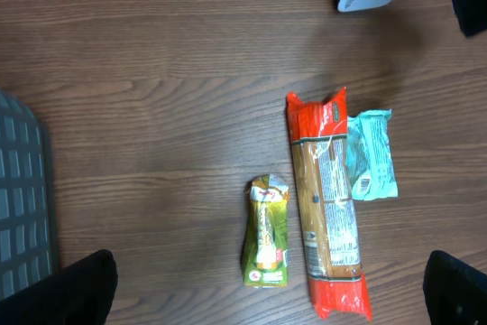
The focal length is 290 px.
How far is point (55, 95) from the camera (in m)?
0.37
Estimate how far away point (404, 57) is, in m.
0.44
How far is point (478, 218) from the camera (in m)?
0.45
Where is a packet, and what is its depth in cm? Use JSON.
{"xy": [317, 118], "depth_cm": 37.1}
